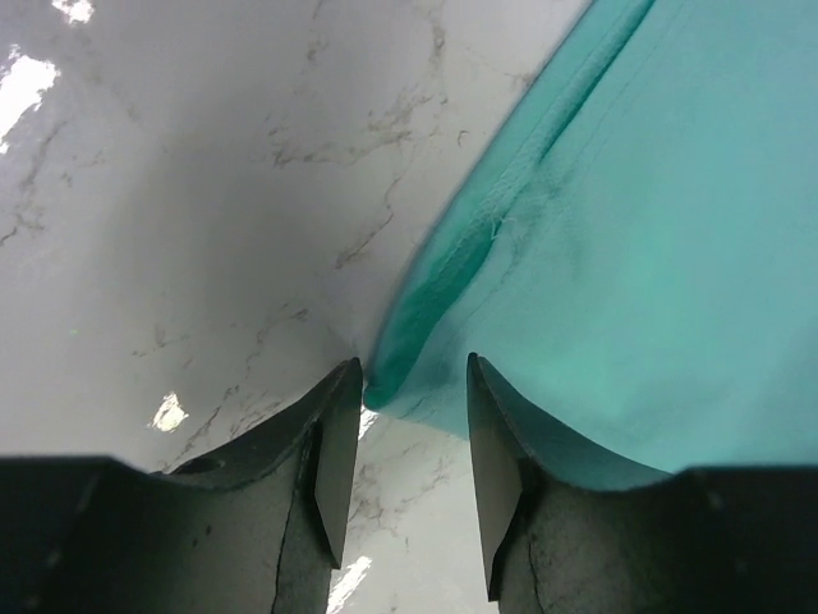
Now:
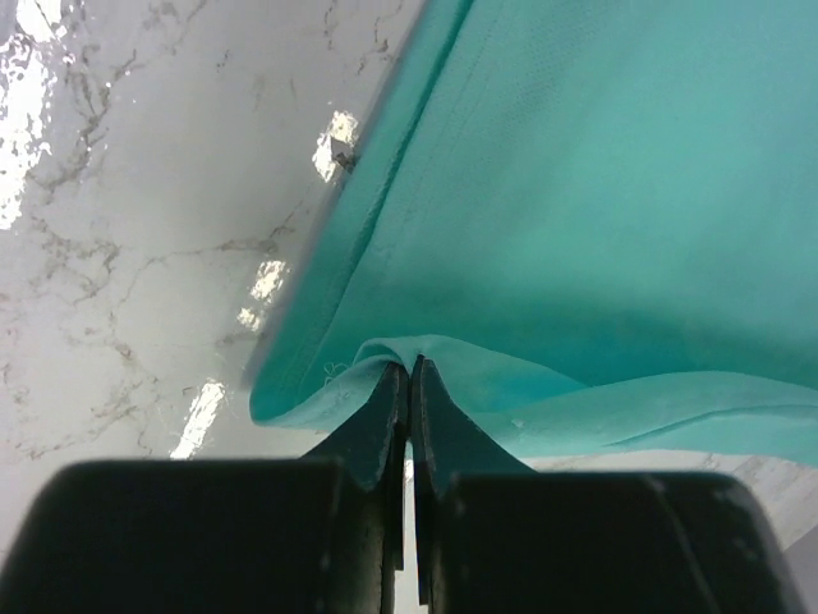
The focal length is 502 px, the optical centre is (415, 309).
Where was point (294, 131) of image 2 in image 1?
out of view
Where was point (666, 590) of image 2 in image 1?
on the gripper
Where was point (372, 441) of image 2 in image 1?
on the gripper
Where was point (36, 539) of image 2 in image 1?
on the gripper
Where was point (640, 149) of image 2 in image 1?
out of view
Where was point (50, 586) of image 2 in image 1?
on the gripper
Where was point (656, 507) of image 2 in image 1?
on the gripper
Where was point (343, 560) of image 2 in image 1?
on the gripper
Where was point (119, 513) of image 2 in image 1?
on the gripper
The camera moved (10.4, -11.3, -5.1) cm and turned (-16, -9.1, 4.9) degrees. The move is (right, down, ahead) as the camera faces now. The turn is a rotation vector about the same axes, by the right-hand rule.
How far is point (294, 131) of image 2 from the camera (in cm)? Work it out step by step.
In image 1: out of view, so can't triangulate
Depth ≈ 13.1 cm
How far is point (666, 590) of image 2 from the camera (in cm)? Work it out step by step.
In image 1: it moves with the camera, so can't triangulate
Depth ≈ 2.9 cm
